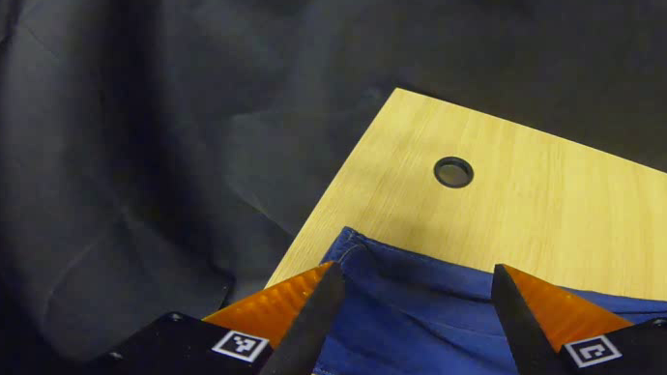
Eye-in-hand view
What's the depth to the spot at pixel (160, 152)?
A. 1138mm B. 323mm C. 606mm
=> C
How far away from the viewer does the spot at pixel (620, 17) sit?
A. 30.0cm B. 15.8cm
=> B
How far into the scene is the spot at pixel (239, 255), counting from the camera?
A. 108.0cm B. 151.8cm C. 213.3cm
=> A
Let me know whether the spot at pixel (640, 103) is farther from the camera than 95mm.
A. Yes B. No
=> A
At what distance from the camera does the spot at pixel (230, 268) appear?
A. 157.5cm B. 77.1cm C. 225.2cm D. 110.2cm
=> D
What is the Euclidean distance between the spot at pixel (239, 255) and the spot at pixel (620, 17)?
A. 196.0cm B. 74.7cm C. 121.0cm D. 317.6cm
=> C
